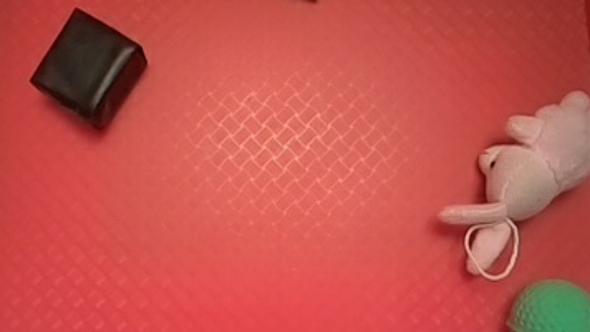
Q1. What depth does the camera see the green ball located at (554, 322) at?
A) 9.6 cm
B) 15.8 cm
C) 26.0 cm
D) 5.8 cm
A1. C)

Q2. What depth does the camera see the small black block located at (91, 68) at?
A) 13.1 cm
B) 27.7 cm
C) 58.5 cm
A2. B)

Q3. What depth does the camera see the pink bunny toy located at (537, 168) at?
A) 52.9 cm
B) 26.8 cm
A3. B)

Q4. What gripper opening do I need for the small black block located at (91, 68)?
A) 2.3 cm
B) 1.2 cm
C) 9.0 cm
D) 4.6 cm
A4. D)

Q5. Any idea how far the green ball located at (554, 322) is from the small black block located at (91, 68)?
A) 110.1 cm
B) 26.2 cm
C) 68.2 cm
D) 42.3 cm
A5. B)

